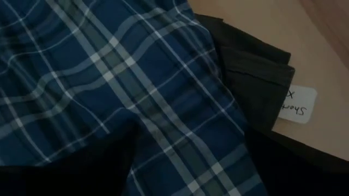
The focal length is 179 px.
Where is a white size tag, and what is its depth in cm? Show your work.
Position in the image: (296, 103)
Edges: (293, 121), (304, 86)
Apparent size = sqrt((304 - 293)**2 + (121 - 86)**2) = 37 px
True size ~ 3.8 cm
Distance = focal length * true size / apparent size = 179 * 3.8 / 37 = 18.4 cm
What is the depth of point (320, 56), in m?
0.183
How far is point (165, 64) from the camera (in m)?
0.125
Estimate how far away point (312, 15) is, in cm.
19.0
